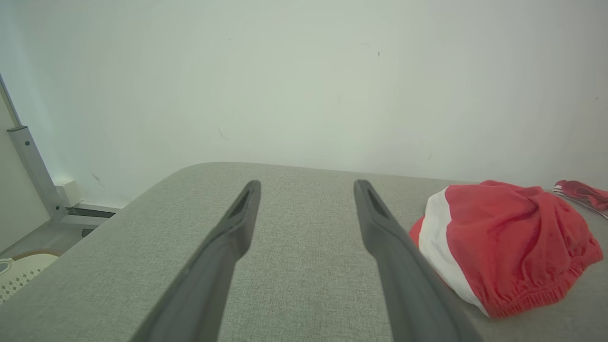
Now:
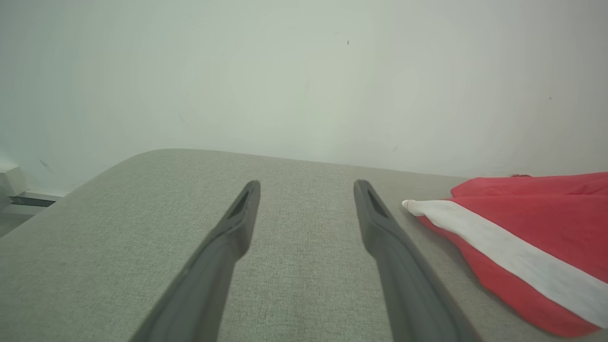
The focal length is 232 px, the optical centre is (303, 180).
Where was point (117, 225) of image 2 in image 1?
[174, 237]
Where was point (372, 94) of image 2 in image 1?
[405, 102]
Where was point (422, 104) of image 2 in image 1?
[458, 109]
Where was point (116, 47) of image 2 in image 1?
[161, 70]
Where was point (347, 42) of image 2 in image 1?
[379, 53]
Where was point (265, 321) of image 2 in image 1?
[320, 331]
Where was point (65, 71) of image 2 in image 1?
[116, 94]
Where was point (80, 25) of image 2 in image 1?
[128, 52]
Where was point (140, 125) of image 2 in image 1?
[182, 141]
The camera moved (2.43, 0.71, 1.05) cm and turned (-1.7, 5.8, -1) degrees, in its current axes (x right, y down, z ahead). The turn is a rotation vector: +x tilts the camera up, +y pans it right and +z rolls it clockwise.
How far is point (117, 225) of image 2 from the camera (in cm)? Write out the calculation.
Same point in image 1: (174, 237)
Lens distortion: too large to triangulate
Depth by eye: about 26.3 cm
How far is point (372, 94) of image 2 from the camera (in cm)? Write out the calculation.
Same point in image 1: (405, 102)
Lens distortion: small
Corrected for the turn = (405, 102) rotated by (1.7, -5.8, 1) degrees = (380, 99)
Shift in x = 380 - 372 = 8 px, too small to triangulate
Depth by eye: about 57.6 cm
